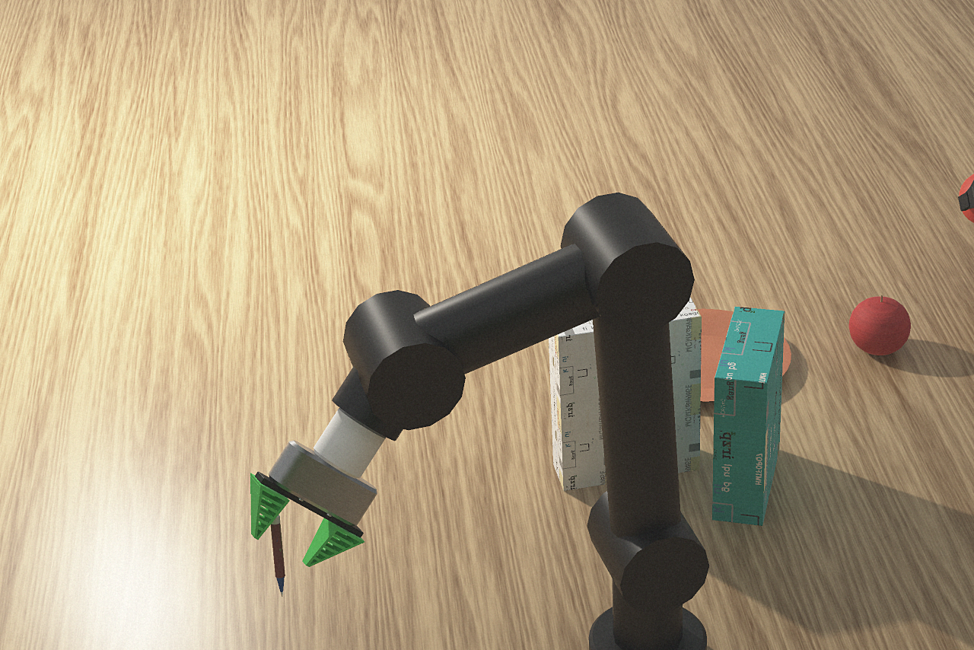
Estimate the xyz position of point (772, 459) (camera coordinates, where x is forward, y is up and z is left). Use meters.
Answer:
(2.300, -0.160, -0.341)

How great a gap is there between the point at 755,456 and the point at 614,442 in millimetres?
370

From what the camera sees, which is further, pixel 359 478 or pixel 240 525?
pixel 240 525

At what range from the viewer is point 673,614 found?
78.71 inches

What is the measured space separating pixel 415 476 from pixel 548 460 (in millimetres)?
166

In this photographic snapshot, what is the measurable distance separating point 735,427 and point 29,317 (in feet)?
3.575

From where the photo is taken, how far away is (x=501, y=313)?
5.884 feet

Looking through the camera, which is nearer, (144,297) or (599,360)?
(599,360)

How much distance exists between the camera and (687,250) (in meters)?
2.812

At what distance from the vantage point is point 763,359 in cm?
218.6

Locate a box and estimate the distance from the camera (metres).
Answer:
(747, 415), 2.175 metres

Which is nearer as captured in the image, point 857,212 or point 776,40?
point 857,212

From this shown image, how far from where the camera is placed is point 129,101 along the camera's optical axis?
3.347m

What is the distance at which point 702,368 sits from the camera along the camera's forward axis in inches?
99.85

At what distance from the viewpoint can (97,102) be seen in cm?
335.1

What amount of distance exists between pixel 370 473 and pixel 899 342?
2.346ft

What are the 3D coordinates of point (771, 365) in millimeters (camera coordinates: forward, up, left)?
(2180, -46, -322)

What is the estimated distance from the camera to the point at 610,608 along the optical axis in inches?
82.12
